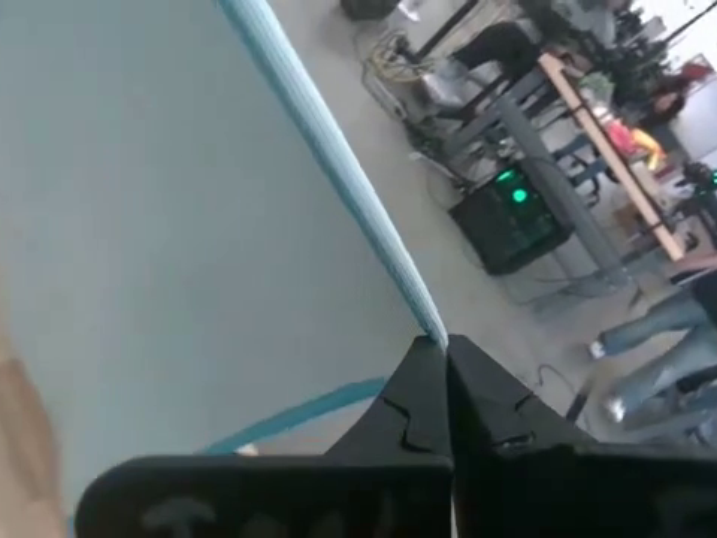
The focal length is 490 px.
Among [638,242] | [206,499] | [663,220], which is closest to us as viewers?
[206,499]

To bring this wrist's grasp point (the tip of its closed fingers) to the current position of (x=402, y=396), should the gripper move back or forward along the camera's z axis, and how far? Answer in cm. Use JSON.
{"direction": "back", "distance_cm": 3.4}

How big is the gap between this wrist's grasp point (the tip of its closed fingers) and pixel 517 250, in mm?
2636

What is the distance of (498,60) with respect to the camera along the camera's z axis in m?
3.097

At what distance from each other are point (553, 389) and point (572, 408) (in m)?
0.164

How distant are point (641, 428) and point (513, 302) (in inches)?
47.05

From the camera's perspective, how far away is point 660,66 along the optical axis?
279.5 centimetres

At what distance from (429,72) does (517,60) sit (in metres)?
0.577

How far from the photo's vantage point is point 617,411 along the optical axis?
279.6cm

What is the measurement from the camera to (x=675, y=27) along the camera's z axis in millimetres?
2825

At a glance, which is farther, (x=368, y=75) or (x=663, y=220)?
(x=368, y=75)

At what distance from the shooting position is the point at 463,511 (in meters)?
0.079

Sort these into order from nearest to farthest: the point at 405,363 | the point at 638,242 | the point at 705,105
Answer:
the point at 405,363, the point at 638,242, the point at 705,105

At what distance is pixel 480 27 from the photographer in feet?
10.404

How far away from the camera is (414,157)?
2808mm

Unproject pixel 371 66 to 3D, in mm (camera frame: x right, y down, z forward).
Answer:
(84, -1270, 3042)

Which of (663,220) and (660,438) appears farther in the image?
(660,438)

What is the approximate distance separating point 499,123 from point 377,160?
0.888 meters

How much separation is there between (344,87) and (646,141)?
1646 millimetres

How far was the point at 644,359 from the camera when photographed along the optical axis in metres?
3.503

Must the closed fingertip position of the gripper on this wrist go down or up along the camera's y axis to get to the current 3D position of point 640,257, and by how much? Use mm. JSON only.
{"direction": "up", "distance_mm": 80}

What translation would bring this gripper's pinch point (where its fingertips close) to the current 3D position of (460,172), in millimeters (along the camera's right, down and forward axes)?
(636, -630, 2937)

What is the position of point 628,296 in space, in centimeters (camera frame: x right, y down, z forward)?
(230.7, 23.6, 399.6)

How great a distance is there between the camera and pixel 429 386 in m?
0.079

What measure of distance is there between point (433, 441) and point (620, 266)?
2.851 m

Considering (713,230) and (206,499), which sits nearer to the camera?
(206,499)

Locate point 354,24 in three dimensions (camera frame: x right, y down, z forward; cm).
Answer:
(-2.0, -160.3, 318.5)
